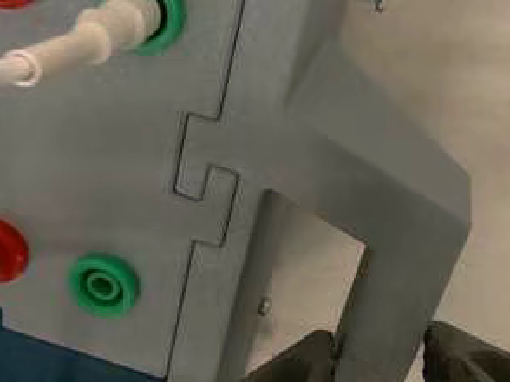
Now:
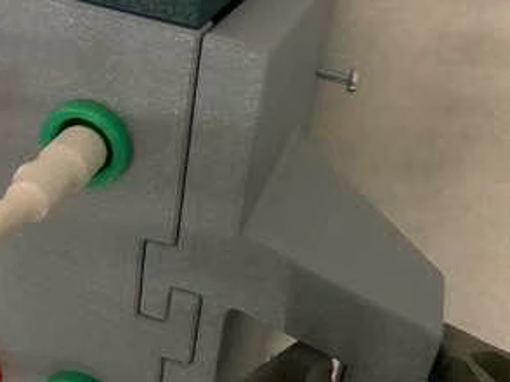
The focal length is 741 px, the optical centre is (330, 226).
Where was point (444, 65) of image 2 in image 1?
out of view
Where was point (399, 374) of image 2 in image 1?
moved
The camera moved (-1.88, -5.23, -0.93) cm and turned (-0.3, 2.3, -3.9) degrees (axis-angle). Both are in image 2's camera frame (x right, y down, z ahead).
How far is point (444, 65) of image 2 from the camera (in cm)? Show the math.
Same point in image 1: out of view, so can't triangulate
Estimated depth ~ 19.0 cm
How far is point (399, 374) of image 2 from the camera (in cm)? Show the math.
Same point in image 1: it moved, so can't triangulate
Estimated depth ~ 11.7 cm
